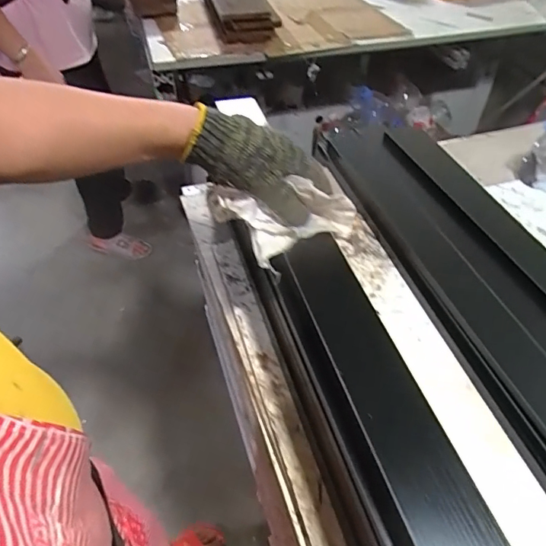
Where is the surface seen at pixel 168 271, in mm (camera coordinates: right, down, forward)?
(-420, -5, 1837)

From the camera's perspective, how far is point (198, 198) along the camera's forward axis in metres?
0.706

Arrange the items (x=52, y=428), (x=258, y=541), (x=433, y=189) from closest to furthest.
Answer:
(x=52, y=428)
(x=433, y=189)
(x=258, y=541)

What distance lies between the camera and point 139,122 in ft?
1.261

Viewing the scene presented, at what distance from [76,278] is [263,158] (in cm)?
175.5

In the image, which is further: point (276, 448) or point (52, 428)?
point (276, 448)

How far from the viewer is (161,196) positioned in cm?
235.8

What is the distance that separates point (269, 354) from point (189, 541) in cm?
86.2

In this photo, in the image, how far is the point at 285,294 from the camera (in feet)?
1.318

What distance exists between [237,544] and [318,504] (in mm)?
923

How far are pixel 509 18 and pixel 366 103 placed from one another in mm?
488

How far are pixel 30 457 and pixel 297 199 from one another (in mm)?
303

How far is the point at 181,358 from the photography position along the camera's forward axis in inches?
62.45

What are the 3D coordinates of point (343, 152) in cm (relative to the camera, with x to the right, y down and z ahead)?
(11.9, -20.0, 75.2)

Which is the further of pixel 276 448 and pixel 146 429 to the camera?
pixel 146 429

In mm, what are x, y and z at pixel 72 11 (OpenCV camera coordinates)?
(-556, -728, 1301)

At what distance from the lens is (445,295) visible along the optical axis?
50.9 centimetres

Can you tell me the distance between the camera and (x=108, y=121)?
1.240ft

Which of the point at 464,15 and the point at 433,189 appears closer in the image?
the point at 433,189

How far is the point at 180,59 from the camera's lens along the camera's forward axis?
1.193m

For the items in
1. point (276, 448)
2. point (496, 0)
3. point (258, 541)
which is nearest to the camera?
point (276, 448)

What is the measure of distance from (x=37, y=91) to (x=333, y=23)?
1.237 metres

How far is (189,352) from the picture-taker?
159.6 cm
